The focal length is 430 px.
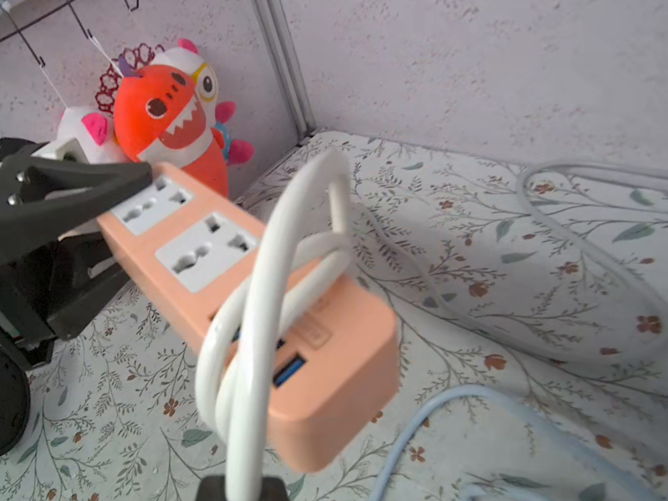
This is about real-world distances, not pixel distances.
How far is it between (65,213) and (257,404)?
15.0cm

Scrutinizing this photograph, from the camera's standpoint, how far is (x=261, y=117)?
75.0 cm

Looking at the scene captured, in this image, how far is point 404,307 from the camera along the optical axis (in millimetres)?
441

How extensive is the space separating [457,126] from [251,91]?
33.6 centimetres

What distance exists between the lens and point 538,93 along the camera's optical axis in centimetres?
52.3

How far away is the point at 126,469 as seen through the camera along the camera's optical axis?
0.377 m

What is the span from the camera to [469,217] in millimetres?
510

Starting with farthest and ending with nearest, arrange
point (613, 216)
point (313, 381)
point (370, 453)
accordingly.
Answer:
1. point (613, 216)
2. point (370, 453)
3. point (313, 381)

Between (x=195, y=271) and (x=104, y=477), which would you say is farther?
(x=104, y=477)

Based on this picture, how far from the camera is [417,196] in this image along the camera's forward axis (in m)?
0.560

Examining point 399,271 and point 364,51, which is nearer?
point 399,271

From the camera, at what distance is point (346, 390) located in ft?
0.395

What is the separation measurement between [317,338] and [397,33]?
0.544 m

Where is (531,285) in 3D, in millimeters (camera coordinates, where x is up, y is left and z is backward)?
(-30, -169, -428)

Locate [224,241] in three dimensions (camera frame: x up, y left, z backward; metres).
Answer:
(0.004, 0.044, -0.164)

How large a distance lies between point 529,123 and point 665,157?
12.3 centimetres

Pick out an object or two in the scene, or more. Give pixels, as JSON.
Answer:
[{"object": "cord", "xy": [269, 284]}]

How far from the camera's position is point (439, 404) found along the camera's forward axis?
36.2cm
